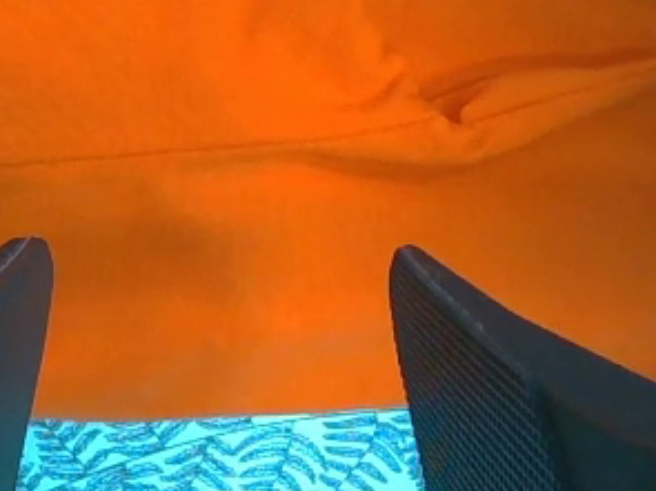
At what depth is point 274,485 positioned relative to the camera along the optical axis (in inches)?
9.84

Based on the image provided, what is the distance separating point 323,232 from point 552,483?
0.14 metres

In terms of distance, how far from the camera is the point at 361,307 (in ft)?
0.75

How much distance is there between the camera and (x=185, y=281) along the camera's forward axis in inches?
8.15

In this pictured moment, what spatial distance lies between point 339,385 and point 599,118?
0.10 meters

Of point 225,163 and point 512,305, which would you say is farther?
point 512,305

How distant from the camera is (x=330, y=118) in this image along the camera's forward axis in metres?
0.21

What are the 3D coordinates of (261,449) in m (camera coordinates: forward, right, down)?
(0.246, -0.019, 0.056)

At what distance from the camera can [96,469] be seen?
9.04 inches

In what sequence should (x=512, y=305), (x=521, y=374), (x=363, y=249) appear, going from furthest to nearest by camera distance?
(x=512, y=305) → (x=363, y=249) → (x=521, y=374)

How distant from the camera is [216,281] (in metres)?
0.21

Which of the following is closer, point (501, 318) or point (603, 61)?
point (501, 318)

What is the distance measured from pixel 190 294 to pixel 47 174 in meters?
0.04

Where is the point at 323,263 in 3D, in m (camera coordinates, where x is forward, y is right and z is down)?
(0.221, -0.002, 0.004)

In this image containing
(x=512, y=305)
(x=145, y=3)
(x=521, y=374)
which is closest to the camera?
(x=521, y=374)

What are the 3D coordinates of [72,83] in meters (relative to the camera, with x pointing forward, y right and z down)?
(0.190, -0.058, -0.037)

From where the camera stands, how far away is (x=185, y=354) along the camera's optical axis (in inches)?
8.43

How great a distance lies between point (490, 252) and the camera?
0.24m

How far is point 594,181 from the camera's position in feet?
0.83

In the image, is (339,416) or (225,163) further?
(339,416)

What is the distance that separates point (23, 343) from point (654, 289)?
0.20 meters

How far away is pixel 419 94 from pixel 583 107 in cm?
5.1

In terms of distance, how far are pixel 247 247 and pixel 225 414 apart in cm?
4.6
